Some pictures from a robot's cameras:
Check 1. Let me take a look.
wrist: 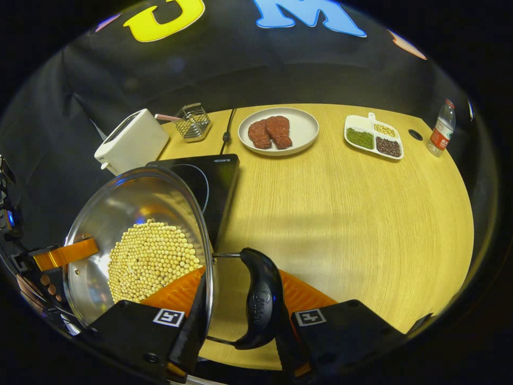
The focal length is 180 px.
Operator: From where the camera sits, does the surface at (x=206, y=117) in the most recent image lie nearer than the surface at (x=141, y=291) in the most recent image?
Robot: No.
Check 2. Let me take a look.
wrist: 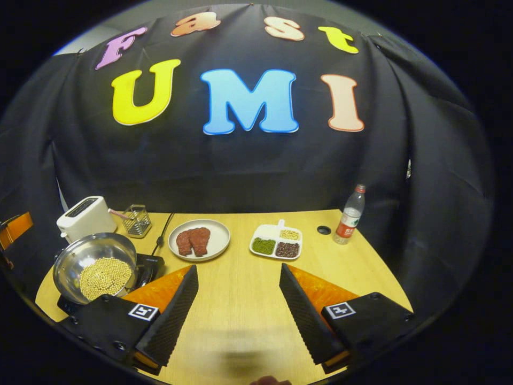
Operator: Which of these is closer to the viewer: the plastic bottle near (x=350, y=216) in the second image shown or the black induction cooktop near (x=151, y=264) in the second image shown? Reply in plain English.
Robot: The black induction cooktop sits closer.
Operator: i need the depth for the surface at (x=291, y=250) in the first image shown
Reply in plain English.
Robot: 25.7 centimeters or so.
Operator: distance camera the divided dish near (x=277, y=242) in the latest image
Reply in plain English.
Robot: About 51.5 centimeters.
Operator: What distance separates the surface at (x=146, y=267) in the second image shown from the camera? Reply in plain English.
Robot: Maybe 32.4 centimeters.
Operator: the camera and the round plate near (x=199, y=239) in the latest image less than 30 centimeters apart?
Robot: No.
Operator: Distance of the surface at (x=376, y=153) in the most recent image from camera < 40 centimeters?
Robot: No.
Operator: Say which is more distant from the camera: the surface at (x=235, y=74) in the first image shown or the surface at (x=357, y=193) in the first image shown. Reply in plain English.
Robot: The more distant is the surface at (x=235, y=74) in the first image shown.
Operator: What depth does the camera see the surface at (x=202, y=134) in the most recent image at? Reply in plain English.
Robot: That's 56.0 centimeters.
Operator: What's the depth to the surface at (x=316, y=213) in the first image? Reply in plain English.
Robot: The camera is 28.5 centimeters from the surface at (x=316, y=213) in the first image.
